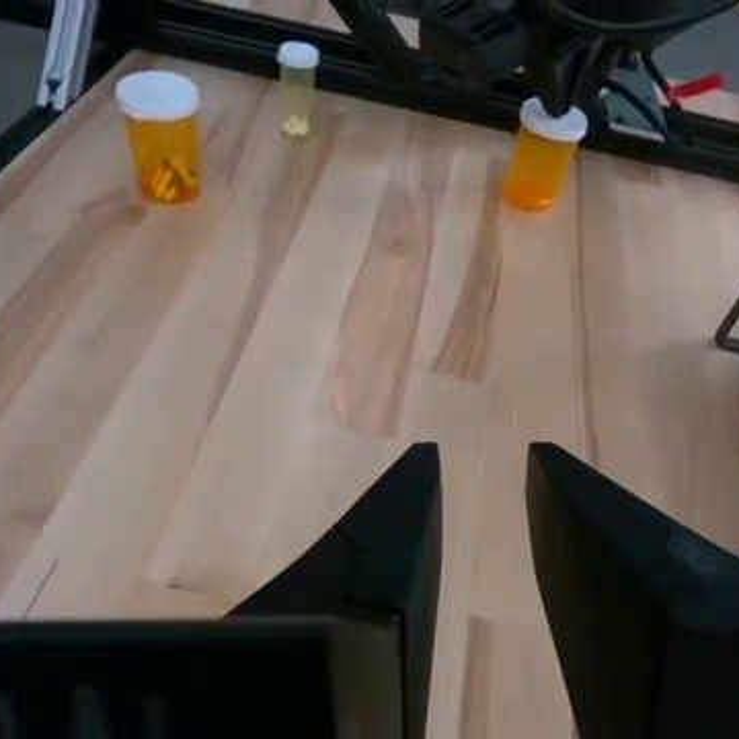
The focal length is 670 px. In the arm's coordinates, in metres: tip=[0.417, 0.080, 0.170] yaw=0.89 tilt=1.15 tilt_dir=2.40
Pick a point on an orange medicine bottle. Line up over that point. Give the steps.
Orange medicine bottle: pixel (538, 167)
Where the gripper would land: below the picture
Error right in the picture ≈ 0.078 m
Error up in the picture ≈ 0.354 m
Picture right, in the arm's axes = (cos(yaw), sin(yaw)) = (cos(0.89), sin(0.89)) = (0.629, 0.777)
Picture up, in the arm's axes = (-sin(yaw), cos(yaw)) = (-0.777, 0.629)
Move = error right × picture right + error up × picture up = 0.078 × (0.629, 0.777) + 0.354 × (-0.777, 0.629) = (-0.226, 0.283) m
New position = tip + move = (0.417, 0.080) + (-0.226, 0.283) = (0.191, 0.363) m
Distance to move = √((-0.226)² + 0.283²) = 0.362 m
Lined up already (within 0.02 m)? 0.362 ≥ 0.02, so no
